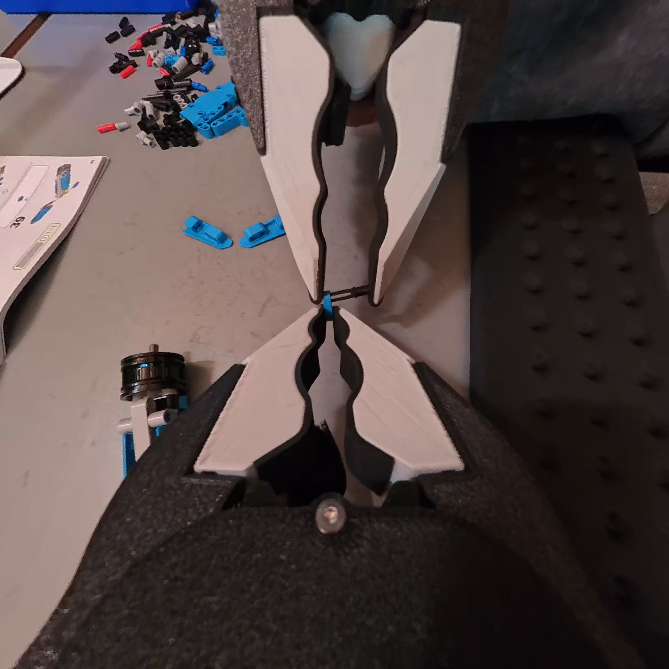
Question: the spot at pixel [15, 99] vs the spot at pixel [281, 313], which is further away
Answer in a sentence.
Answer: Of the spot at pixel [15, 99] and the spot at pixel [281, 313], the camera is farther from the spot at pixel [15, 99].

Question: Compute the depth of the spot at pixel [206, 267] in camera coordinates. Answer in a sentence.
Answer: The depth at the spot at pixel [206, 267] is 19.9 centimeters.

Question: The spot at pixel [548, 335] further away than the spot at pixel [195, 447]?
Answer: yep

